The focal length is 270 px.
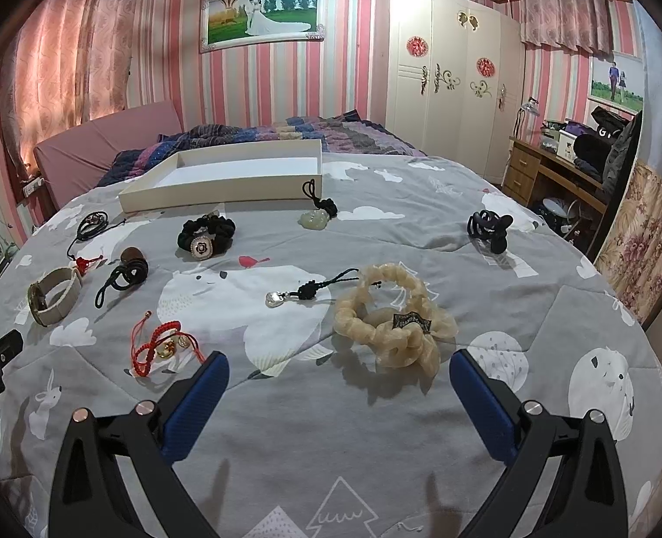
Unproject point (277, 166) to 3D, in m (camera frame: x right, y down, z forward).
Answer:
(-0.099, -0.189, 0.463)

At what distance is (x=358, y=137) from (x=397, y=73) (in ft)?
3.19

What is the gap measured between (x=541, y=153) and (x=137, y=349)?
2.40m

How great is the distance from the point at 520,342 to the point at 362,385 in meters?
0.13

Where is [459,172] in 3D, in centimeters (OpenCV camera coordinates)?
(26.9, -20.4, 49.1)

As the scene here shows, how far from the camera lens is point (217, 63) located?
2.07 meters

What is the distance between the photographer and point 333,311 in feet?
0.64

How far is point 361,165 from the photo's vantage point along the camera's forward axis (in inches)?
18.44

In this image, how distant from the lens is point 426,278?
0.745 feet

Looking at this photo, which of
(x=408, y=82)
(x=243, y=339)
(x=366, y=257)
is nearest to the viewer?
(x=243, y=339)

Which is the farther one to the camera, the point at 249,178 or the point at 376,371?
the point at 249,178

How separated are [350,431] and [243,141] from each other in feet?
6.08

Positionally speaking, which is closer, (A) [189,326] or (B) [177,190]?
(A) [189,326]

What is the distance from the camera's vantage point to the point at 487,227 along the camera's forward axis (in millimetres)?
262

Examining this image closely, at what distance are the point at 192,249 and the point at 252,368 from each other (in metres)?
0.15

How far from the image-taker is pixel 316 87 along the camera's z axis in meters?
2.41

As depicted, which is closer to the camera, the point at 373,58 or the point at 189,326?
the point at 189,326

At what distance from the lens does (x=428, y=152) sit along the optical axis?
93.36 inches

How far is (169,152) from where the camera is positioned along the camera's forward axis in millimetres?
1461

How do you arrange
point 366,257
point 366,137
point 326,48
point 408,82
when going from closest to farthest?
point 366,257, point 366,137, point 408,82, point 326,48

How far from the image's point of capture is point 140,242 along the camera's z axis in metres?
0.27

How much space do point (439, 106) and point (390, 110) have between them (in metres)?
0.50

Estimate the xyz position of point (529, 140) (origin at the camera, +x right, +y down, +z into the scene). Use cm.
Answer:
(212.7, -140.1, 205.5)
